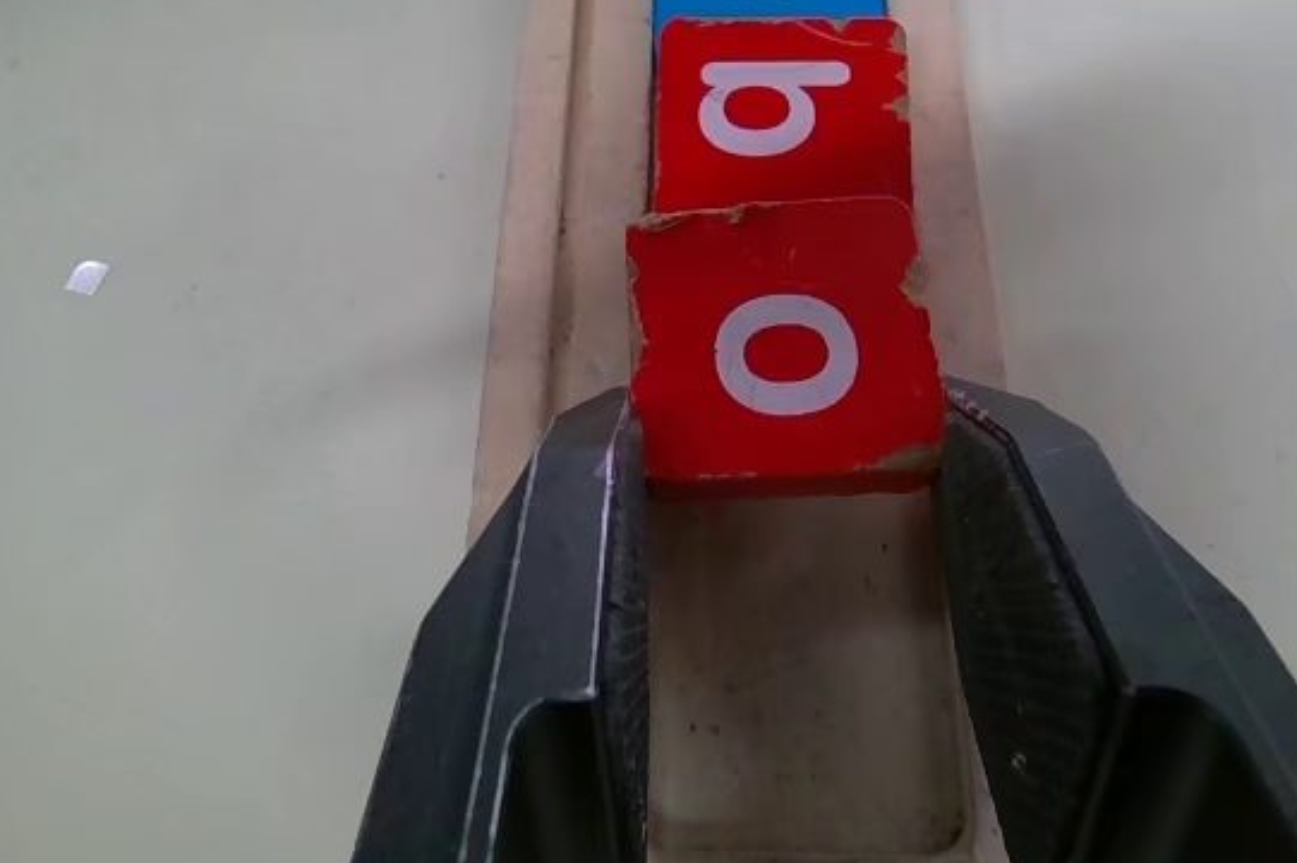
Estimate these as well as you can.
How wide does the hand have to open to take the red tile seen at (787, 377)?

29 millimetres

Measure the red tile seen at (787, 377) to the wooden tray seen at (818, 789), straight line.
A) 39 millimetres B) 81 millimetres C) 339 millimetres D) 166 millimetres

A

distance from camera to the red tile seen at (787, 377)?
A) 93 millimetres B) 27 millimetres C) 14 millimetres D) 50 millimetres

A

